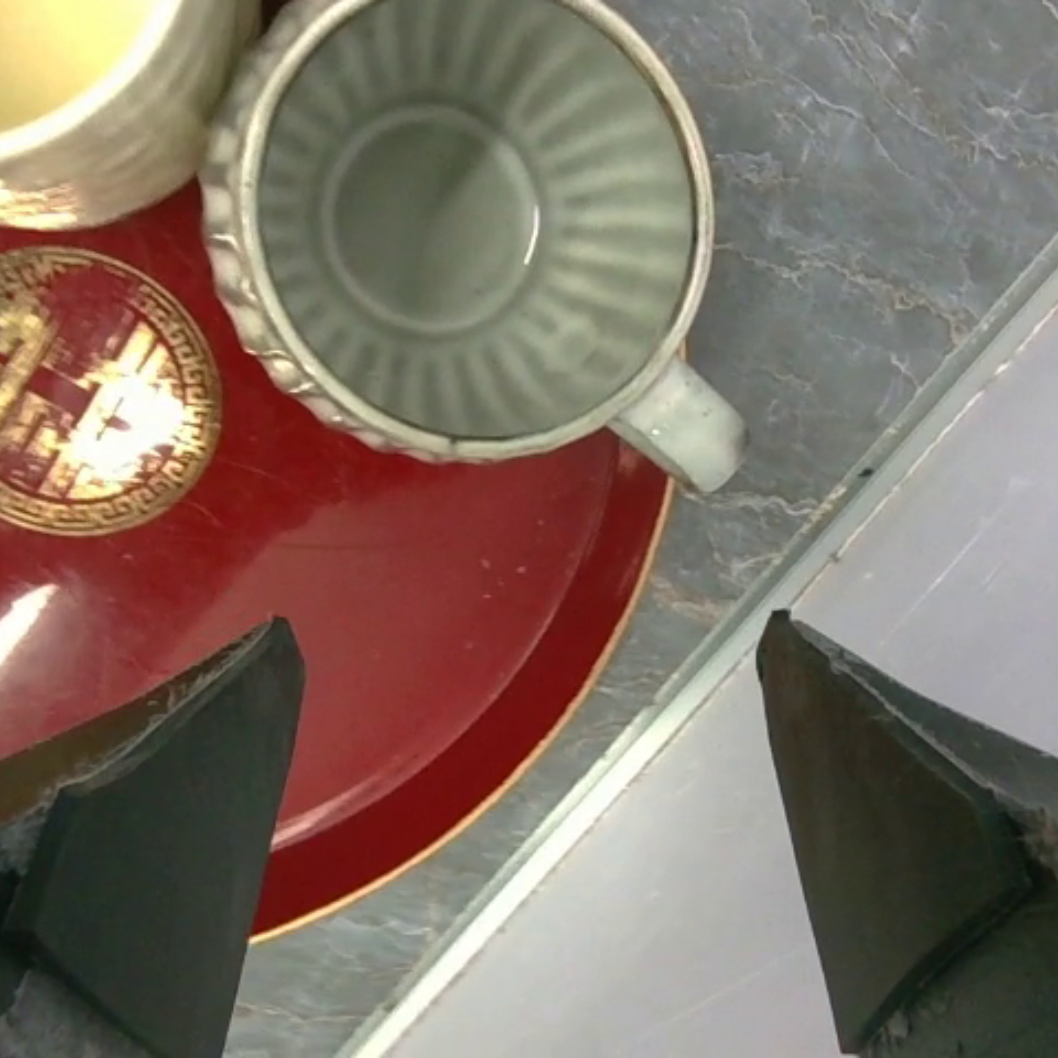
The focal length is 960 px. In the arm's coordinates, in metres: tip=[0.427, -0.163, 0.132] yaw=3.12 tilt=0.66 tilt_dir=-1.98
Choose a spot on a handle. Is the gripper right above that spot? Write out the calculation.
Handle: pixel (684, 428)
Where the gripper would land: (414, 477)
Offset right in the picture ≈ 0.047 m
Offset up in the picture ≈ 0.023 m
Picture right, in the arm's axes = (cos(yaw), sin(yaw)) = (cos(3.12), sin(3.12)) = (-1.000, 0.022)
Picture up, in the arm's axes = (-sin(yaw), cos(yaw)) = (-0.022, -1.000)
Move = offset right × picture right + offset up × picture up = 0.047 × (-1.000, 0.022) + 0.023 × (-0.022, -1.000) = (-0.048, -0.022) m
New position = tip + move = (0.427, -0.163) + (-0.048, -0.022) = (0.379, -0.185) m
Distance to move = √((-0.048)² + (-0.022)²) = 0.053 m
Lined up (within 0.02 m)? 0.053 ≥ 0.02, so no
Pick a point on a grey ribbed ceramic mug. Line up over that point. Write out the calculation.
Grey ribbed ceramic mug: pixel (457, 186)
Where the gripper would land: (414, 477)
Offset right in the picture ≈ 0.013 m
Offset up in the picture ≈ 0.075 m
Picture right, in the arm's axes = (cos(yaw), sin(yaw)) = (cos(3.12), sin(3.12)) = (-1.000, 0.022)
Picture up, in the arm's axes = (-sin(yaw), cos(yaw)) = (-0.022, -1.000)
Move = offset right × picture right + offset up × picture up = 0.013 × (-1.000, 0.022) + 0.075 × (-0.022, -1.000) = (-0.015, -0.075) m
New position = tip + move = (0.427, -0.163) + (-0.015, -0.075) = (0.412, -0.238) m
Distance to move = √((-0.015)² + (-0.075)²) = 0.076 m
Lined up to begin with (within 0.02 m)? 0.076 ≥ 0.02, so no
